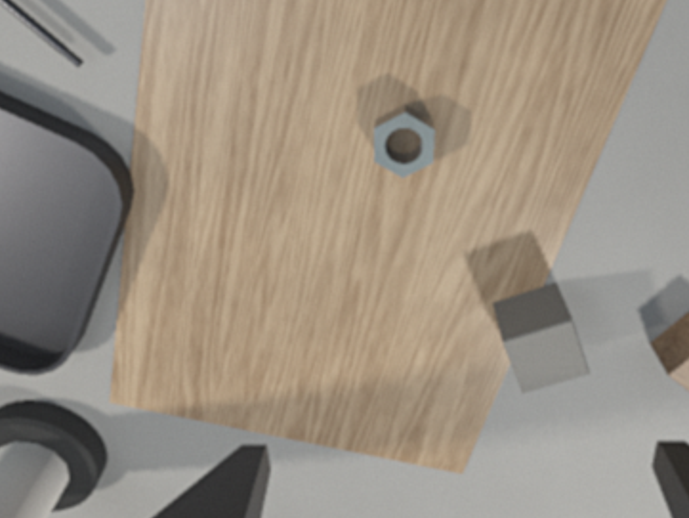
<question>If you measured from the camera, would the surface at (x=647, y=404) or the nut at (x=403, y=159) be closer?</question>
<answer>the nut at (x=403, y=159)</answer>
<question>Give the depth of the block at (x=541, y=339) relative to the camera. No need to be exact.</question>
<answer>363 mm</answer>
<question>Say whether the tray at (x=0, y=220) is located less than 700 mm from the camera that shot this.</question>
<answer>yes</answer>
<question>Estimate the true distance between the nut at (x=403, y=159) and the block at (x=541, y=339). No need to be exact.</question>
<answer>129 mm</answer>
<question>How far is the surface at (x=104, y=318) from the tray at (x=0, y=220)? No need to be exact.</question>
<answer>85 mm</answer>
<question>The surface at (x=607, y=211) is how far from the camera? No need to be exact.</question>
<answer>366 mm</answer>
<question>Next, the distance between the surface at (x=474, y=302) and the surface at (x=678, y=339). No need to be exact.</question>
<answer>129 mm</answer>
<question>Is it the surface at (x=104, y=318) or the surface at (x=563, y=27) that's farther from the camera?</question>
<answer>the surface at (x=104, y=318)</answer>
